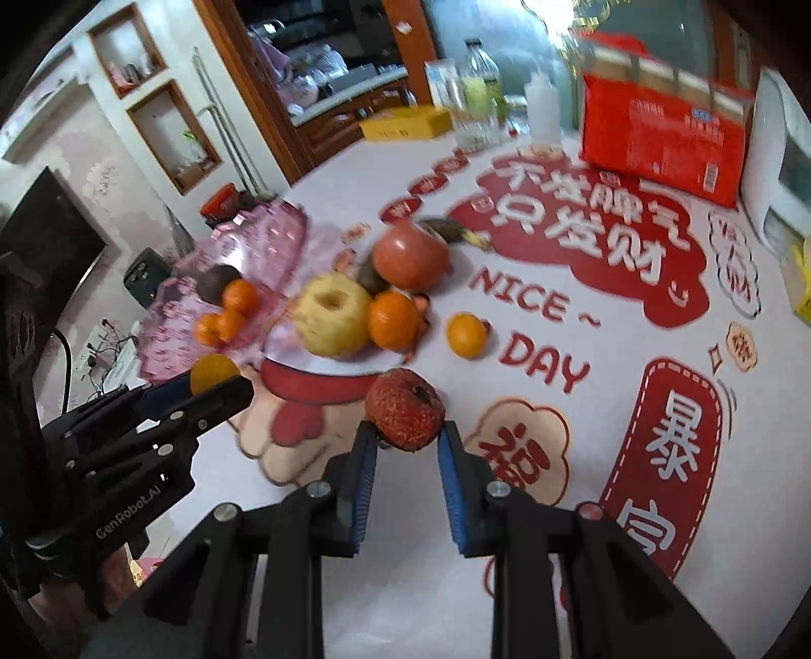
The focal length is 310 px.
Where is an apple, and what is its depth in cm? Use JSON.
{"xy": [330, 312], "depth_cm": 23.7}
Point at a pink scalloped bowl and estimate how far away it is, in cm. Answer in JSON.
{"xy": [263, 243], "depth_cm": 37.4}
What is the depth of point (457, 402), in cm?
22.7
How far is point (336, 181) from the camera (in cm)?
49.3
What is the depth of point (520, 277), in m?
0.274
